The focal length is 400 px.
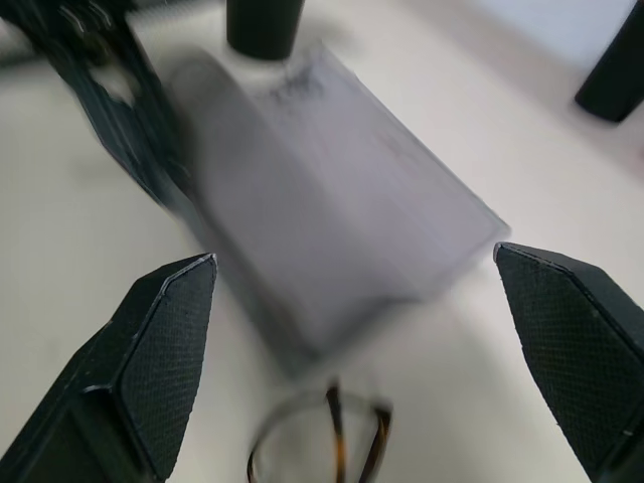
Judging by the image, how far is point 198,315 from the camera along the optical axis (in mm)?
89

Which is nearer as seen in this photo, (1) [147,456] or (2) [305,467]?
(1) [147,456]

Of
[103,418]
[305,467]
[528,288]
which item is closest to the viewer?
[103,418]

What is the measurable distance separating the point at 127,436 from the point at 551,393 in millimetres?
79

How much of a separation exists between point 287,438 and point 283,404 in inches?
0.50

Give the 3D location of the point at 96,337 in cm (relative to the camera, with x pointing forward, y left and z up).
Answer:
(6.4, 3.6, -1.6)

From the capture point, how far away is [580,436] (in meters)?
0.07

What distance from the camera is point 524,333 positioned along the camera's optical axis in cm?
9.0

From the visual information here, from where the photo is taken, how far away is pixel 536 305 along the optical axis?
85 mm

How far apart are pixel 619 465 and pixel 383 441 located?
10.5 centimetres

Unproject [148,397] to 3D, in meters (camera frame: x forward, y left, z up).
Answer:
(0.064, 0.027, -0.026)

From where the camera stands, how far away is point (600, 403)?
65 mm

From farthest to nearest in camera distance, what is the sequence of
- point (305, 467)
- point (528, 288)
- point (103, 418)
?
point (305, 467), point (528, 288), point (103, 418)

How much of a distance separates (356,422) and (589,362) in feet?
0.36

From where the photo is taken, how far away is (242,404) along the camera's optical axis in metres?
0.16

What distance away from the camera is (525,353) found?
9.0cm

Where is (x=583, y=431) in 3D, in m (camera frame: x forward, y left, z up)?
(0.070, -0.047, -0.034)

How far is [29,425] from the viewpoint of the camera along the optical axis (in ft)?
0.17

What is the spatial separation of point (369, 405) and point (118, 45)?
0.18 meters

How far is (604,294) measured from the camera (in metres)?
0.07

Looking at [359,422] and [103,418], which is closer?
[103,418]

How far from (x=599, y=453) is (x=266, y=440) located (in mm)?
115

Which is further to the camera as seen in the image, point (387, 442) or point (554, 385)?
point (387, 442)
